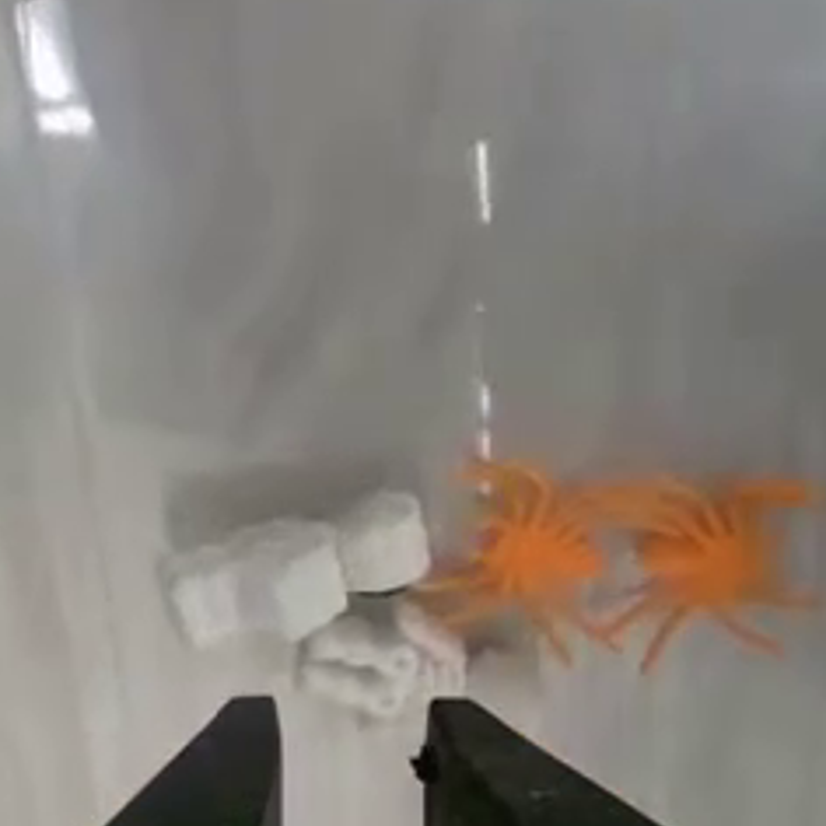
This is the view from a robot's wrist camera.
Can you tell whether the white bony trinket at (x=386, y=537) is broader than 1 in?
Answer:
no
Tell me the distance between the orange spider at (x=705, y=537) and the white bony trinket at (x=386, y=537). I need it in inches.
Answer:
1.9 in
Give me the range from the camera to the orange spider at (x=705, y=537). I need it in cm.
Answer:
15.9 cm
